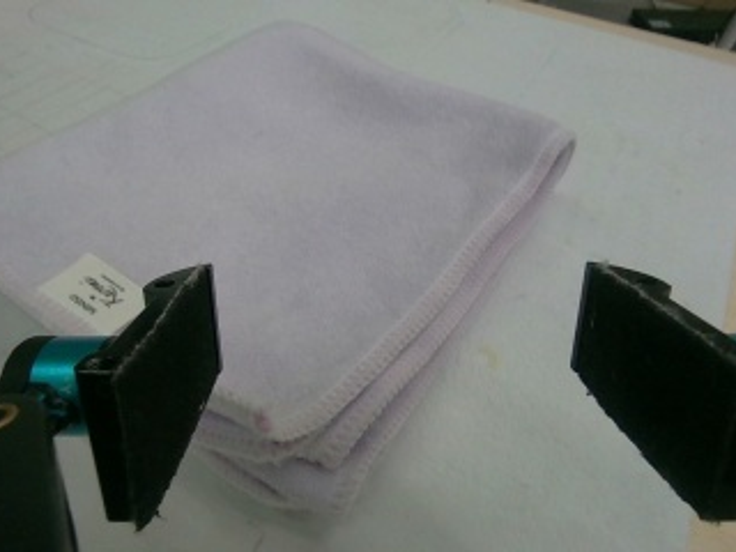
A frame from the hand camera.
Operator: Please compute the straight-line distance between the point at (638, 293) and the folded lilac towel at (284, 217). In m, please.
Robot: 0.126 m.
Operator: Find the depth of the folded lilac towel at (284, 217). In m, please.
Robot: 0.184 m.
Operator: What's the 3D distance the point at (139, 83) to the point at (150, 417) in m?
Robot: 0.282 m.
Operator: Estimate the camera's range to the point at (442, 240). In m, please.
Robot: 0.177 m.
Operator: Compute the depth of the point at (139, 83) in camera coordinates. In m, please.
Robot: 0.293 m.
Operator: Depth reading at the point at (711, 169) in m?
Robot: 0.269 m.
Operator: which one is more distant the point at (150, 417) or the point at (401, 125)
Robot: The point at (401, 125).
